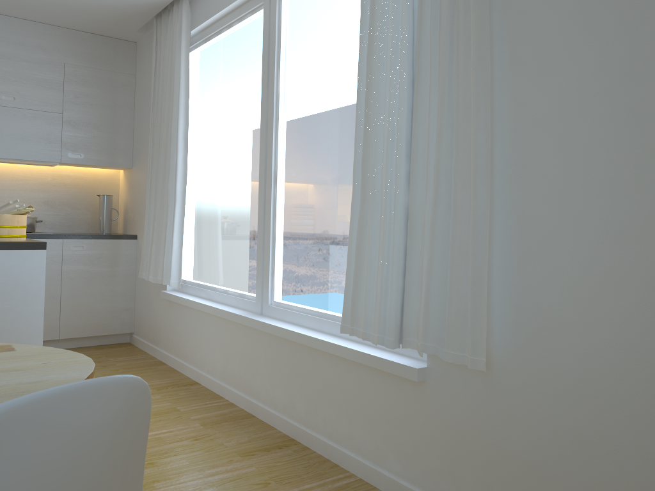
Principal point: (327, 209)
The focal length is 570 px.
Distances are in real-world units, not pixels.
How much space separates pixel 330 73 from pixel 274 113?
515mm

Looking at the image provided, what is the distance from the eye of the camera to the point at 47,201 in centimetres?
508

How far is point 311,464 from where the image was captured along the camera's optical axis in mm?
2526

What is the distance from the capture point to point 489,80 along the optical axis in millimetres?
1868

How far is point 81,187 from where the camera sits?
5.25 meters

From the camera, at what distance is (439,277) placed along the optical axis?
1.96 meters

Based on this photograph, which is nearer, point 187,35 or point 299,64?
point 299,64

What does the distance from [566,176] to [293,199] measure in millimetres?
1661

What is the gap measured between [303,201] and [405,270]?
1.02 metres

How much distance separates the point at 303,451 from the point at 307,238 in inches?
40.7

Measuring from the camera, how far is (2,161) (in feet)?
15.5

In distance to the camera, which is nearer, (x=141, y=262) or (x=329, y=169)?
(x=329, y=169)

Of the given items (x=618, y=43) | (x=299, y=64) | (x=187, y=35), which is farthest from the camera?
(x=187, y=35)

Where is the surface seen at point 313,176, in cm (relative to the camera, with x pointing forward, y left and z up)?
(295, 7, 17)

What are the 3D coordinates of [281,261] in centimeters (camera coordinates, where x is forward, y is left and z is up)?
(317, 26, -29)

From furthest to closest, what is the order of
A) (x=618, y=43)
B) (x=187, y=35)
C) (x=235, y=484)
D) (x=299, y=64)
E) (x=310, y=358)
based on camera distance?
(x=187, y=35)
(x=299, y=64)
(x=310, y=358)
(x=235, y=484)
(x=618, y=43)

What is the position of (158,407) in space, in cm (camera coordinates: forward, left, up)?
(325, 97, -114)

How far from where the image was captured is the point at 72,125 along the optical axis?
4842 millimetres

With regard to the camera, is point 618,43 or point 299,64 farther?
point 299,64

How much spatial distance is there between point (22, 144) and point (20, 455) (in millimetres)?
4713

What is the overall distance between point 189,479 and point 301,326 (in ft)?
2.91

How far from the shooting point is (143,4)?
168 inches

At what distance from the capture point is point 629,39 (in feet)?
5.12
